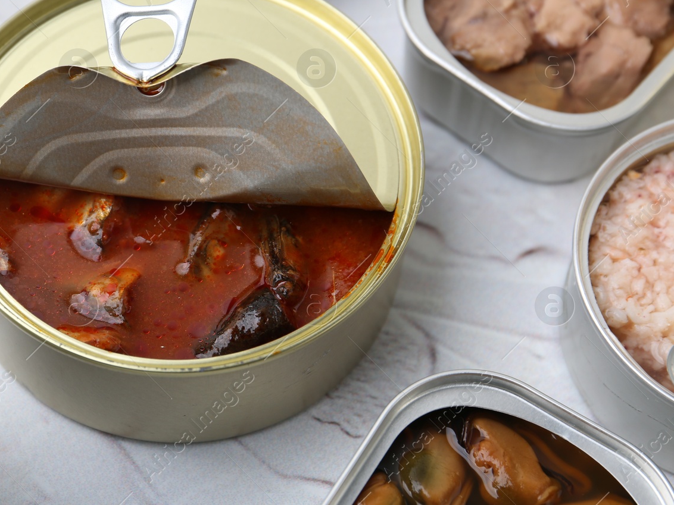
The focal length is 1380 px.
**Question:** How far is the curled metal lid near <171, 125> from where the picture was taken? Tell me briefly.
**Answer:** The curled metal lid near <171, 125> sits about 11.1 in away.

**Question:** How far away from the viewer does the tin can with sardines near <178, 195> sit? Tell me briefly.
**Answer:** The camera is 11.3 in from the tin can with sardines near <178, 195>.

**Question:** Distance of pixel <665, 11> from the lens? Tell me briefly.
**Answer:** I'd estimate 12.6 in.

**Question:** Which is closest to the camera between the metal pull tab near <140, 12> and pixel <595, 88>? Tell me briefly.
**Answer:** The metal pull tab near <140, 12> is nearer the lens.

